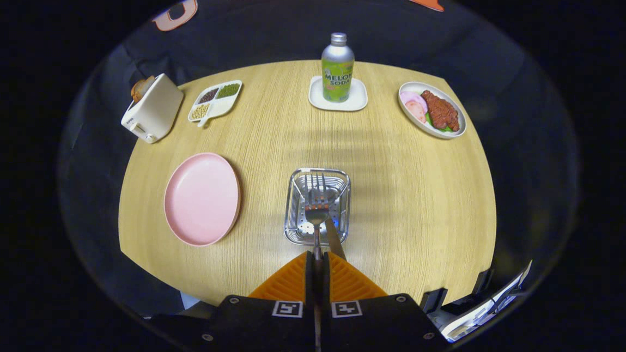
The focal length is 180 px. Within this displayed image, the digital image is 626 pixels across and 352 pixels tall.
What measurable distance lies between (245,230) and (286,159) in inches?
6.66

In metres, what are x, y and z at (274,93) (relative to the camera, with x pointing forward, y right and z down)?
(0.409, -0.101, -0.245)

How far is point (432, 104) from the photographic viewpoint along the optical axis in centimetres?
32.6

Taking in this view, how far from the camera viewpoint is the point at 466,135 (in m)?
0.318

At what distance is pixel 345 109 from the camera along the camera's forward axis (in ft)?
1.170

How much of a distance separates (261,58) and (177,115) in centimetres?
39.7

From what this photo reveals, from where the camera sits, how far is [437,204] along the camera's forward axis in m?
0.275

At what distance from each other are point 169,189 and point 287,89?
402mm

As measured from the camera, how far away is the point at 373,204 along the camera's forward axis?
0.289 meters

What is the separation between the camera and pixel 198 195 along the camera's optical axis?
1.046 ft

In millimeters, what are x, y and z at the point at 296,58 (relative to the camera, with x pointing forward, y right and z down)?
(523, -66, -505)

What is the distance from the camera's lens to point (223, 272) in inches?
10.60

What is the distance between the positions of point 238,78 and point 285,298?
623 mm

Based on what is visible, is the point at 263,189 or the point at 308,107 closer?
the point at 263,189

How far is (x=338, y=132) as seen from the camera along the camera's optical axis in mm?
348

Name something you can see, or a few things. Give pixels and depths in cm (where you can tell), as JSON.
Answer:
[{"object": "white toaster", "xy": [153, 109]}, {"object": "pink plate", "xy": [202, 198], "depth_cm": 31.6}, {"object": "metal fork", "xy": [316, 211]}, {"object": "table", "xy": [400, 196], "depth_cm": 28.9}, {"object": "soda bottle", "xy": [337, 68], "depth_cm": 26.6}, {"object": "wire cutlery holder", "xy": [293, 211]}]

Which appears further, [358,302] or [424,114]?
[424,114]

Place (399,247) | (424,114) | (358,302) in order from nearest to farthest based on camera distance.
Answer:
(358,302) < (399,247) < (424,114)
